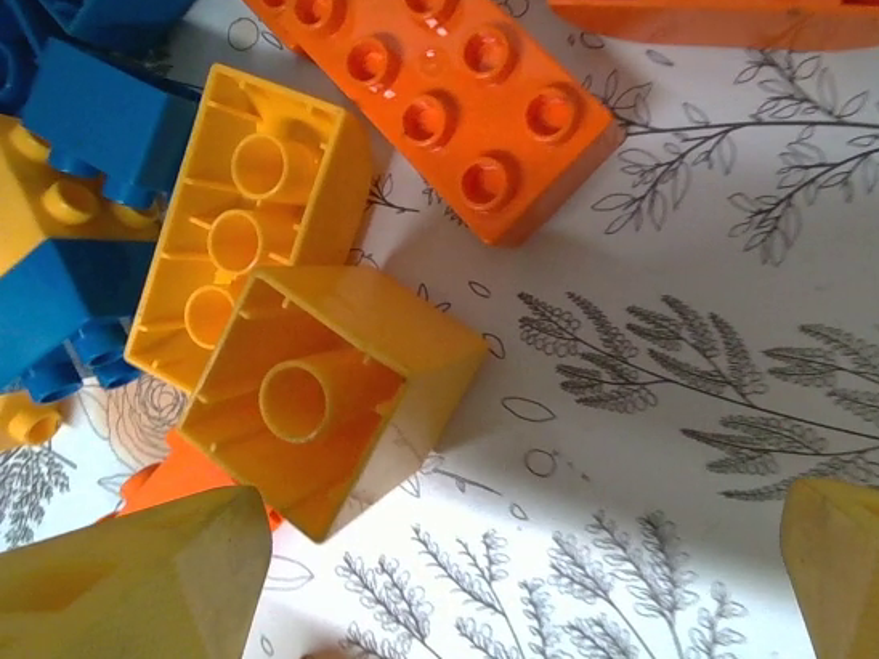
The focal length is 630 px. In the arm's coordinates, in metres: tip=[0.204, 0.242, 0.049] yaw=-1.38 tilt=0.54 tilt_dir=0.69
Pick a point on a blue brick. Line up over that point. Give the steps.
Blue brick: at (69, 294)
Spot straight below the gripper: (573, 452)
Offset right in the picture ≈ -0.096 m
Offset up in the picture ≈ 0.034 m
Picture right, in the arm's axes = (cos(yaw), sin(yaw)) = (cos(-1.38), sin(-1.38)) = (0.190, -0.982)
Picture up, in the arm's axes = (-sin(yaw), cos(yaw)) = (0.982, 0.190)
Move = offset right × picture right + offset up × picture up = -0.096 × (0.190, -0.982) + 0.034 × (0.982, 0.190) = (0.015, 0.101) m
Goal = tip + move = (0.204, 0.242) + (0.015, 0.101) = (0.219, 0.343) m
Length of the move = √(0.015² + 0.101²) = 0.102 m
Lined up already (within 0.02 m)? 0.102 ≥ 0.02, so no
